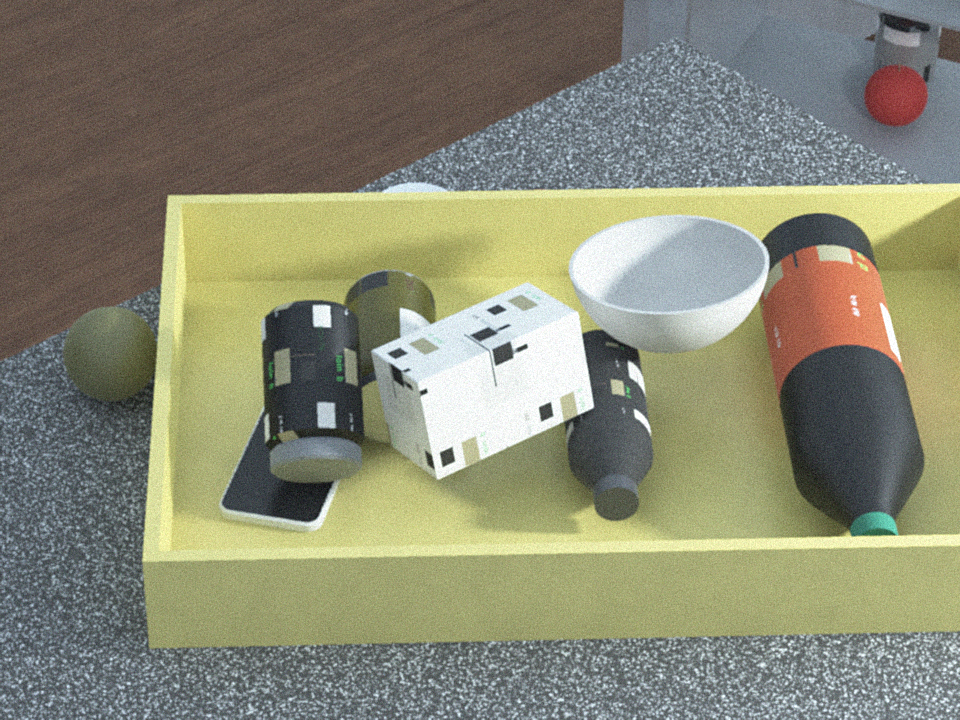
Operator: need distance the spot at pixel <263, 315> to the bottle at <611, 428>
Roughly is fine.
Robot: Straight line: 0.3 m.
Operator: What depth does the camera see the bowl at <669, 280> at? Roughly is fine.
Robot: The camera is 2.1 m from the bowl at <669, 280>.
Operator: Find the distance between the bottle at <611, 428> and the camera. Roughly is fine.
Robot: 2.0 m from the camera.
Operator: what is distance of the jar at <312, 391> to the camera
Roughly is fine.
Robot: The jar at <312, 391> sits about 2.0 m away.
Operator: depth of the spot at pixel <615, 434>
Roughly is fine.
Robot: About 2.0 m.
